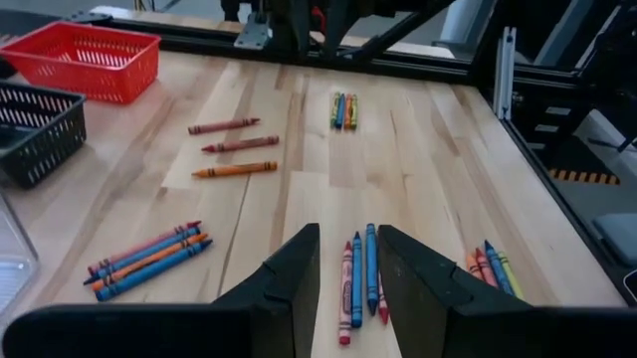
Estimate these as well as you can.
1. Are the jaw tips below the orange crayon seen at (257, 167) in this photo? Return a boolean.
true
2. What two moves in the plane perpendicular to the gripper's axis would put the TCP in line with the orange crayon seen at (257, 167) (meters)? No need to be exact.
0.08m left / 0.05m down
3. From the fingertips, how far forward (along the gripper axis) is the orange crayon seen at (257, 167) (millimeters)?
approximately 249mm
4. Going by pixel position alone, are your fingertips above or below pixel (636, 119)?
below
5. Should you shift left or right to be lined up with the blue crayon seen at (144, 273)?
left
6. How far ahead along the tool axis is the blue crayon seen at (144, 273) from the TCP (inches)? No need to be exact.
approximately 5in
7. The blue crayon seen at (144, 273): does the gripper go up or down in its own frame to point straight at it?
down
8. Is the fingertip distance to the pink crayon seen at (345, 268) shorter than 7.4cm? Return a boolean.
false
